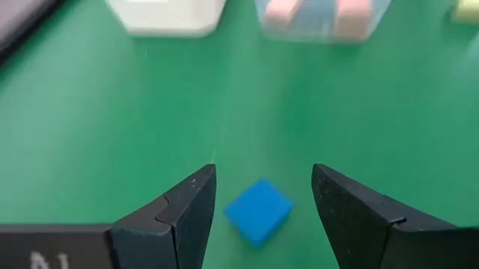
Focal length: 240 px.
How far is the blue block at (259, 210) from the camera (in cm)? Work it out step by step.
Real span ≈ 3.8 cm
Edge pixels: (239, 231), (279, 191)
Apparent span = √((279 - 239)² + (231 - 191)²) = 57 px
Distance = focal length · real span / apparent span = 240 · 3.8 / 57 = 16.0 cm
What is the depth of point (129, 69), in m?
0.273
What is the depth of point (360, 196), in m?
0.073
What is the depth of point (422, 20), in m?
0.264
